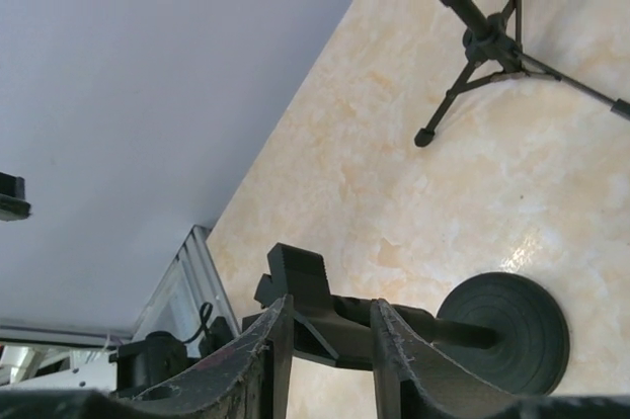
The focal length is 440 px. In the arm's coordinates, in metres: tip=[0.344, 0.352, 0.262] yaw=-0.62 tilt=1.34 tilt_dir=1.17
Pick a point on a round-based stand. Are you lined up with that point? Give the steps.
Round-based stand: at (496, 301)
Where the gripper would land if lowered vertically: (559, 365)
Offset right in the picture ≈ -0.036 m
Offset up in the picture ≈ 0.053 m
Picture right, in the arm's axes = (cos(yaw), sin(yaw)) = (cos(-0.62), sin(-0.62)) = (0.814, -0.581)
Picture up, in the arm's axes = (-sin(yaw), cos(yaw)) = (0.581, 0.814)
Move = offset right · picture right + offset up · picture up = -0.036 · (0.814, -0.581) + 0.053 · (0.581, 0.814) = (0.001, 0.064) m
Goal = tip + move = (0.344, 0.352) + (0.001, 0.064) = (0.345, 0.416) m
Distance to move = √(0.001² + 0.064²) = 0.064 m
Lined up (within 0.02 m)? 0.064 ≥ 0.02, so no
